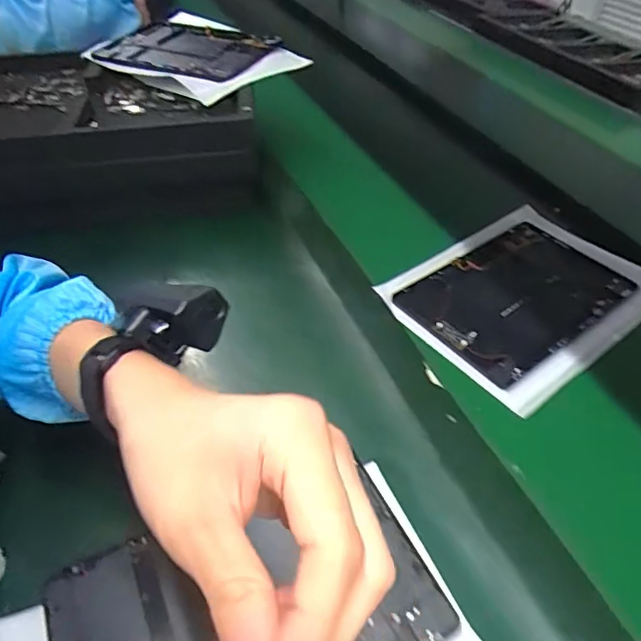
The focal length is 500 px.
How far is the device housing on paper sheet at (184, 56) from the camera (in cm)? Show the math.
Edges: (90, 55), (279, 40)
Physical size ≈ 28.0 cm
Size in the image = √((279 - 90)² + (55 - 40)²) = 190 px
Distance = focal length · physical size / size in the image = 500 · 28.0 / 190 = 73.7 cm
